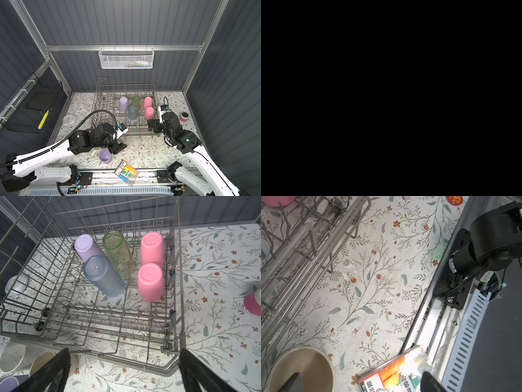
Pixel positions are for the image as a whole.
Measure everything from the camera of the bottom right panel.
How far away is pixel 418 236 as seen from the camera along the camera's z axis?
420mm

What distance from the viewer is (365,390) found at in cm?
28.1

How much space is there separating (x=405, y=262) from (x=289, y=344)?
0.962ft

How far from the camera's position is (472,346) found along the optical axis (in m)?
0.385

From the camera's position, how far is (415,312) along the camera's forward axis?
0.366 metres

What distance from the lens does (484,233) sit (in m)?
0.299

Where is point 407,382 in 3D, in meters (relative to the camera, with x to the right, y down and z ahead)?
(0.025, 0.147, 0.304)

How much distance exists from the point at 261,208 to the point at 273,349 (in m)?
0.294

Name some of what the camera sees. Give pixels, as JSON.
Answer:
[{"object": "beige cup", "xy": [304, 382]}]

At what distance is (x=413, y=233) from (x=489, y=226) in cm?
16.6

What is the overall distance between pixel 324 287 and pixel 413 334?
20.6 cm

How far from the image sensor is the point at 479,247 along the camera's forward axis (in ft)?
1.027

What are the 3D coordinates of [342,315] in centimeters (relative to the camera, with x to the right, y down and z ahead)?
(-10.0, 4.0, 31.6)

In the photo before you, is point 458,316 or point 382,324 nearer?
point 382,324

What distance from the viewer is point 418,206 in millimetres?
446

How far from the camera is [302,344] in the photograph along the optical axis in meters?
0.279

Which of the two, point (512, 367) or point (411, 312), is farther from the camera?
point (512, 367)

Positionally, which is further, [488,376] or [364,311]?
[488,376]
